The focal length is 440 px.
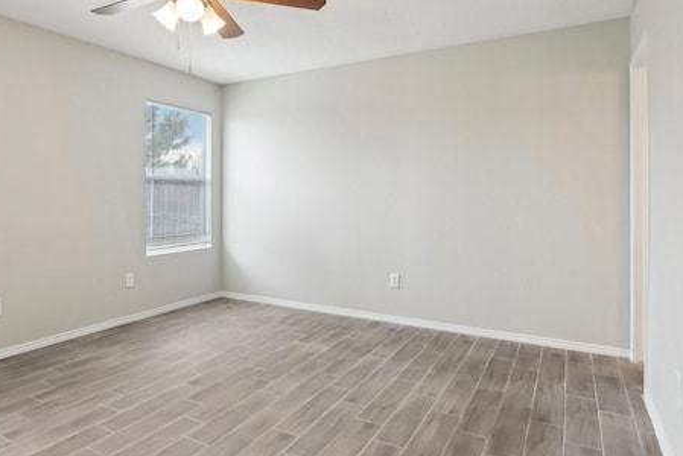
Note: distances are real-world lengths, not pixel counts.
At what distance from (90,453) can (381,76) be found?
12.3ft

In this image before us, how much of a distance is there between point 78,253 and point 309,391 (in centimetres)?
236

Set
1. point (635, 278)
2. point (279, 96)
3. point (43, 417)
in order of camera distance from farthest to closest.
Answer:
1. point (279, 96)
2. point (635, 278)
3. point (43, 417)

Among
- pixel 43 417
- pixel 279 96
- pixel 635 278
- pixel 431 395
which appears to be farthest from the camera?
pixel 279 96

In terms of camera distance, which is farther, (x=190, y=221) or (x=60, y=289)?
(x=190, y=221)

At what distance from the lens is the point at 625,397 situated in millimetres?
2911

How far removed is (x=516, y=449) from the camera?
7.57ft

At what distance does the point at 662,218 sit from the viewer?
2.34m

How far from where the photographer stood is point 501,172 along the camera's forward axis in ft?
12.7

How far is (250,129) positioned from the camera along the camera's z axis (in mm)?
4980

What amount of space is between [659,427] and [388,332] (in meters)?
2.03

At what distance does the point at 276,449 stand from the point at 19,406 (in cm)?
157

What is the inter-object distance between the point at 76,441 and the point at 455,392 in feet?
7.10

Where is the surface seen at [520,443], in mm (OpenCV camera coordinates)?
(881, 1068, 2364)

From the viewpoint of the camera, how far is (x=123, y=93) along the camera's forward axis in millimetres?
3935

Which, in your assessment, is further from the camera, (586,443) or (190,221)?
(190,221)

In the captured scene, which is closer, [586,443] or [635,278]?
[586,443]

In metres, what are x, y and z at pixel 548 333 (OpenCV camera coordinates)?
(1.66, 0.85, 3.81)

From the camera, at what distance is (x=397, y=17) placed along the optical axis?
3278mm

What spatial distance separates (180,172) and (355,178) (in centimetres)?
196

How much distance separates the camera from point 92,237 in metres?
3.73

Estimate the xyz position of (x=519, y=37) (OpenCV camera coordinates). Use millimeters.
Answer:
(1476, -1613, 3754)

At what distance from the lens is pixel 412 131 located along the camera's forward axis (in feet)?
13.8
